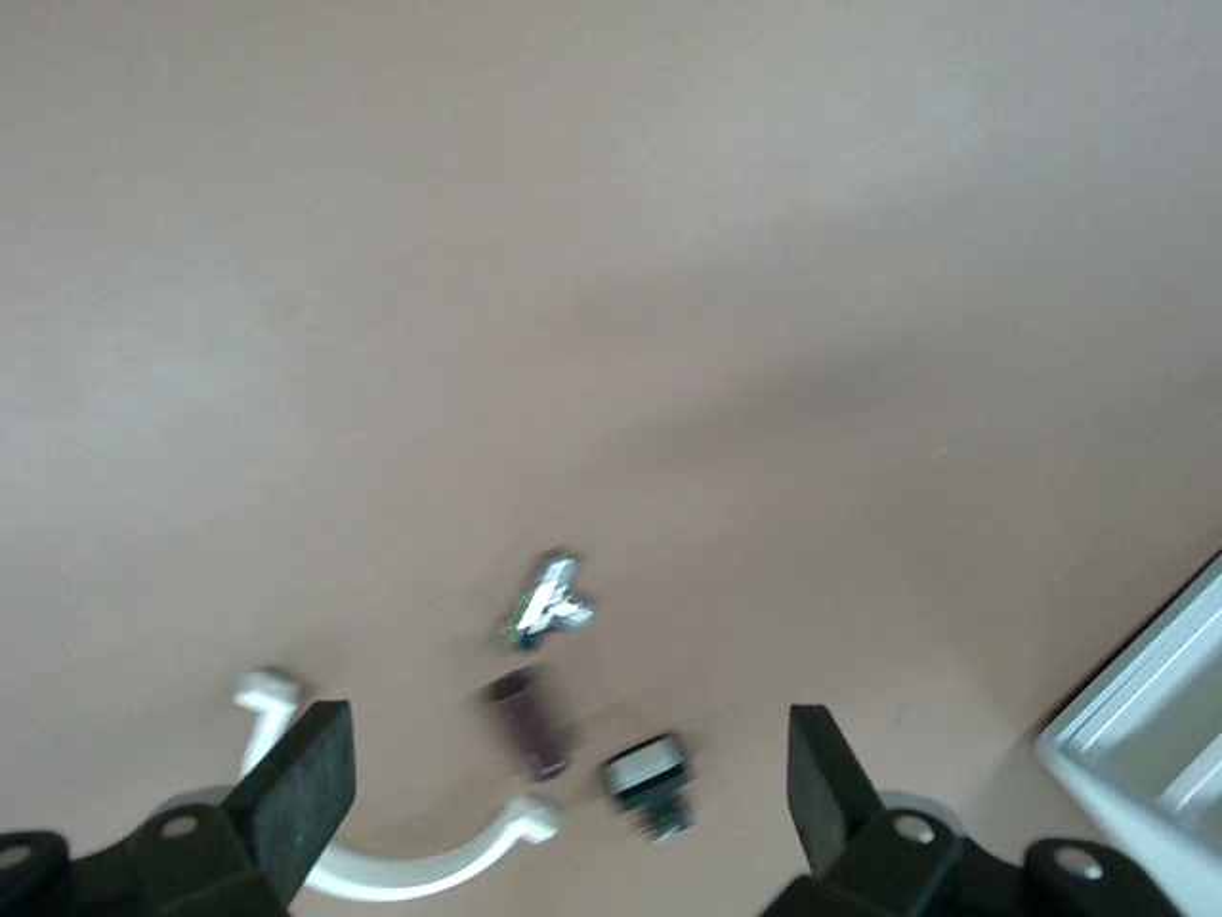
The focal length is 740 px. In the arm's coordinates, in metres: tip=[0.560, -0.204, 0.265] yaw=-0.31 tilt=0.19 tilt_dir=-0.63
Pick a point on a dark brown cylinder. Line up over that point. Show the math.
Dark brown cylinder: at (527, 719)
Going straight down, the gripper lands at: (513, 508)
Gap right in the picture ~ 0.003 m
Gap up in the picture ~ -0.122 m
Picture right, in the arm's axes = (cos(yaw), sin(yaw)) = (cos(-0.31), sin(-0.31)) = (0.952, -0.305)
Picture up, in the arm's axes = (-sin(yaw), cos(yaw)) = (0.305, 0.952)
Move = gap right * picture right + gap up * picture up = 0.003 * (0.952, -0.305) + (-0.122) * (0.305, 0.952) = (-0.034, -0.117) m
Target = tip + move = (0.560, -0.204) + (-0.034, -0.117) = (0.526, -0.321) m
Length of the move = sqrt((-0.034)**2 + (-0.117)**2) = 0.122 m
Lined up already (within 0.02 m)? 0.122 >= 0.02, so no
